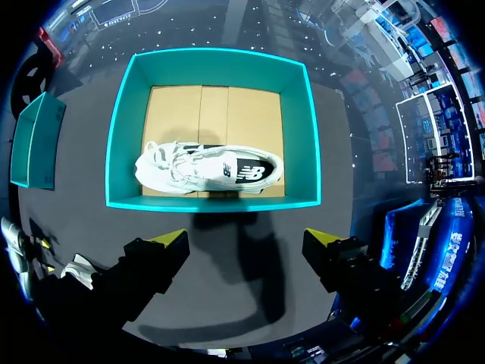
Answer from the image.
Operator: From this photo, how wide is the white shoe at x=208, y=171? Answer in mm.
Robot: Approximately 77 mm.
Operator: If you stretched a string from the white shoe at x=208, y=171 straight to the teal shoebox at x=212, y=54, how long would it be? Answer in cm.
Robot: Approximately 23.3 cm.
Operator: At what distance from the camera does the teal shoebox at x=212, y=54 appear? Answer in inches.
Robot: Approximately 9.8 in.
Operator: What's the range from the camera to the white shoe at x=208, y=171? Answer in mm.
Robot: Approximately 267 mm.
